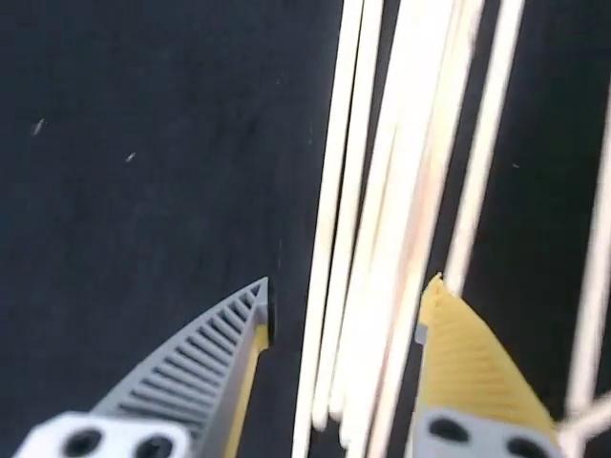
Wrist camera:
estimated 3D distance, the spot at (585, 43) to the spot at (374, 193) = 7 centimetres
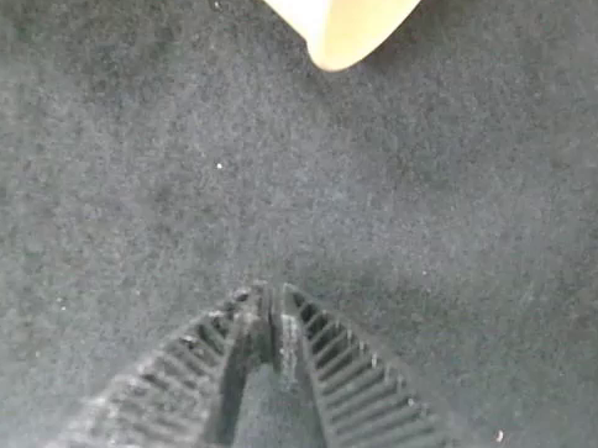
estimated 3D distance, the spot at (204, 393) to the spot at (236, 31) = 10 centimetres
